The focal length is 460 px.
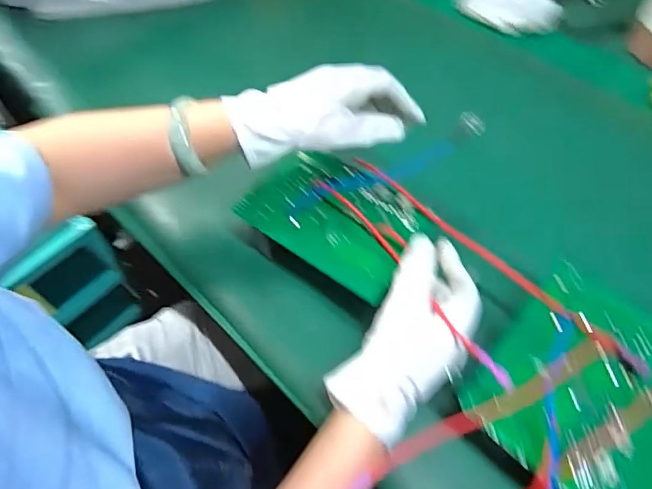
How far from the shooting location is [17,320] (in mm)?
283

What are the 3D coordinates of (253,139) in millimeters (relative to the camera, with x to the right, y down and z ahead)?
(-58, -85, 367)

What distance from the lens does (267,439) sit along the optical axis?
0.508 meters

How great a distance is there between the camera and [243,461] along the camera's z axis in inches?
18.54

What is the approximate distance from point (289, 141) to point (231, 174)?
0.422ft

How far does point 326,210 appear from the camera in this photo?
1.376 feet

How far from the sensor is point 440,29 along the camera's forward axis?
2.148 ft

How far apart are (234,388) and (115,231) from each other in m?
0.358

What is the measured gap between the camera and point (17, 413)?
275 mm

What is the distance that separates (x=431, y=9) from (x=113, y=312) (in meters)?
0.733

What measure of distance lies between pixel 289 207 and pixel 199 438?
244 mm

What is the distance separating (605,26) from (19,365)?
2.530 feet

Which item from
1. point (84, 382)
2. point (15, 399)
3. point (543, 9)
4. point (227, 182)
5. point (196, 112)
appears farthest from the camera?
point (543, 9)

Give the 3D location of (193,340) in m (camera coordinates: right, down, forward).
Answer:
(-0.146, 0.105, 0.518)

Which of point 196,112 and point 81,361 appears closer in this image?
point 81,361

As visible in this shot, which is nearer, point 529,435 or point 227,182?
point 529,435

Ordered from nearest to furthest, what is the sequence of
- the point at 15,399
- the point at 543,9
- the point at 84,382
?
the point at 15,399
the point at 84,382
the point at 543,9

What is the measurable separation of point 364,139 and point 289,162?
0.325 feet

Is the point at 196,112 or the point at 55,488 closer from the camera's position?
the point at 55,488

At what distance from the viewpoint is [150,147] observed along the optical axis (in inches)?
15.39

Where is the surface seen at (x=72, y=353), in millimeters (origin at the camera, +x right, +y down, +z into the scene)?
(-169, 72, 317)

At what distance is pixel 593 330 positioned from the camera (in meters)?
0.355

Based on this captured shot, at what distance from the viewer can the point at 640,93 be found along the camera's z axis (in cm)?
53.9
